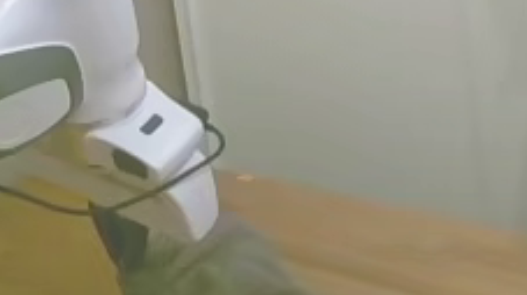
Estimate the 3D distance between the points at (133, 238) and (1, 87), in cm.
26.3
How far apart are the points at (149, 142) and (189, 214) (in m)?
0.069
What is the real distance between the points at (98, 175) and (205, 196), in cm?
9.7
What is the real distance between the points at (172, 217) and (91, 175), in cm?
8.5
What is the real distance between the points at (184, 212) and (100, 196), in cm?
9.9
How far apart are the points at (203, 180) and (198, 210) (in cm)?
2.5
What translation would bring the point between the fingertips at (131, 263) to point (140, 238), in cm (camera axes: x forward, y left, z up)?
-2.7, -1.2, 3.0
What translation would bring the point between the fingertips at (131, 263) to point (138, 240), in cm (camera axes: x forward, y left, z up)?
-3.0, -1.0, 2.8
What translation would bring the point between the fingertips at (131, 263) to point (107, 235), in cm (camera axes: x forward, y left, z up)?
-2.8, 1.8, 3.2
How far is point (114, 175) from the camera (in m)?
0.759
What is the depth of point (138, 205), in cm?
76.0
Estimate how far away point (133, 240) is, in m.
0.820
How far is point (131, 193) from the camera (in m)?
0.757
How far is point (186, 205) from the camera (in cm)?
71.8
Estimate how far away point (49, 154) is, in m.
0.794
